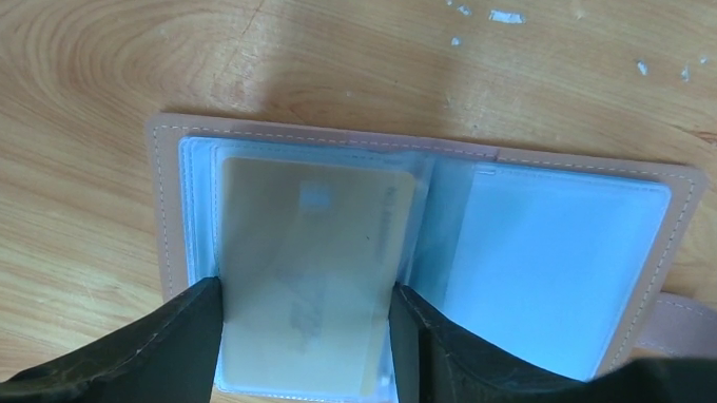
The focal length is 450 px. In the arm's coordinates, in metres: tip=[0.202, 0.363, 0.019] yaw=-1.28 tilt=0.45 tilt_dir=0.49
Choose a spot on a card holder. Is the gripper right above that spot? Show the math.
Card holder: pixel (537, 233)
Where the gripper would land: (305, 290)
Error right in the picture ≈ 0.069 m
Error up in the picture ≈ 0.022 m
Picture right, in the arm's axes = (cos(yaw), sin(yaw)) = (cos(-1.28), sin(-1.28)) = (0.287, -0.958)
Picture up, in the arm's axes = (-sin(yaw), cos(yaw)) = (0.958, 0.287)
Move = error right × picture right + error up × picture up = 0.069 × (0.287, -0.958) + 0.022 × (0.958, 0.287) = (0.041, -0.060) m
New position = tip + move = (0.202, 0.363) + (0.041, -0.060) = (0.243, 0.303) m
Distance to move = √(0.041² + (-0.060)²) = 0.073 m
Lined up (within 0.02 m)? 0.073 ≥ 0.02, so no
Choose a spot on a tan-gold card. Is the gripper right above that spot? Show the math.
Tan-gold card: pixel (310, 238)
Where the gripper would land: (305, 290)
Error right in the picture ≈ 0.002 m
Error up in the picture ≈ 0.022 m
Picture right, in the arm's axes = (cos(yaw), sin(yaw)) = (cos(-1.28), sin(-1.28)) = (0.287, -0.958)
Picture up, in the arm's axes = (-sin(yaw), cos(yaw)) = (0.958, 0.287)
Move = error right × picture right + error up × picture up = 0.002 × (0.287, -0.958) + 0.022 × (0.958, 0.287) = (0.022, 0.004) m
New position = tip + move = (0.202, 0.363) + (0.022, 0.004) = (0.224, 0.367) m
Distance to move = √(0.022² + 0.004²) = 0.022 m
Lined up (within 0.02 m)? 0.022 ≥ 0.02, so no
